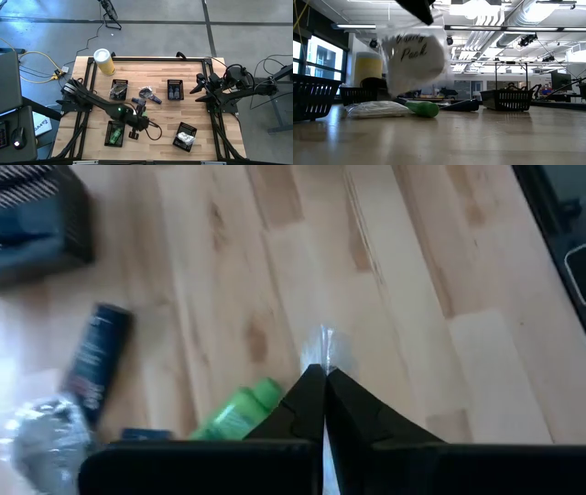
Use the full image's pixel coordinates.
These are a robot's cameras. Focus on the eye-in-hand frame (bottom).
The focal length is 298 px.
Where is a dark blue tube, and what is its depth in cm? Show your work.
Position in the image: (96, 363)
Endpoints: (79, 404), (114, 305)
Size in pixels = √((114 − 79)² + (404 − 305)²) = 105 px
True size ≈ 9.2 cm
Distance = focal length × true size / size in pixels = 298 × 9.2 / 105 = 26.1 cm
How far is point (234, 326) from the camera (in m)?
0.263
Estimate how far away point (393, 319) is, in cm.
24.6
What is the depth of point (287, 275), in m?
0.265
